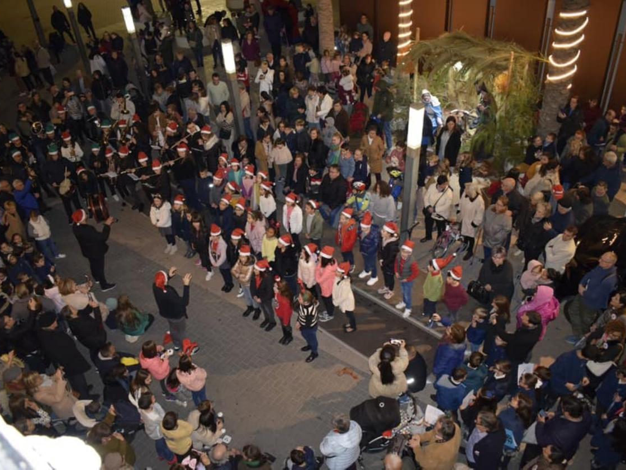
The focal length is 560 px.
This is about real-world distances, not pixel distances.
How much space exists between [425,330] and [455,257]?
2032 mm

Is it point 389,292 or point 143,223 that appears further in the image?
point 143,223

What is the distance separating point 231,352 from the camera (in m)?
9.63

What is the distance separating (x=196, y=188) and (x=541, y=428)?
8.73 m

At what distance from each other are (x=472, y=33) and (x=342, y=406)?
12.4m

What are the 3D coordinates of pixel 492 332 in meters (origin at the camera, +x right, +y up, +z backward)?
(2.49, -1.35, -7.79)

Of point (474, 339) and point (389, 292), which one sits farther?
point (389, 292)

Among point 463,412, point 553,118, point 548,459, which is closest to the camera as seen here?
point 548,459

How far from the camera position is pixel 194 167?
12.4m

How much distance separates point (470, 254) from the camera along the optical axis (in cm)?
1084

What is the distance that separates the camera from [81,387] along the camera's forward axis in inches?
348

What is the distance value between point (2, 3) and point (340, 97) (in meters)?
23.6

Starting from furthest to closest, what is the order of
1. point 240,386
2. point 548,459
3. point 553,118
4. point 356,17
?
1. point 356,17
2. point 553,118
3. point 240,386
4. point 548,459

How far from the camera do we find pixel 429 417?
721 centimetres

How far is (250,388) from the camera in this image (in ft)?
29.4

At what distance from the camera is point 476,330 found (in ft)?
26.4

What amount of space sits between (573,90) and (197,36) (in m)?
12.1

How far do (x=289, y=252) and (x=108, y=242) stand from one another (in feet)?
17.2

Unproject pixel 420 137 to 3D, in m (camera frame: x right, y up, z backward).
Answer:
(1.74, 1.57, -9.11)

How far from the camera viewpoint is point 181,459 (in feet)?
23.3

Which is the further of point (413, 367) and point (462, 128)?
point (462, 128)

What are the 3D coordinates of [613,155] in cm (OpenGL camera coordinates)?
(550, 145, -1029)

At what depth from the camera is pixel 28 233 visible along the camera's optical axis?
11.2 metres
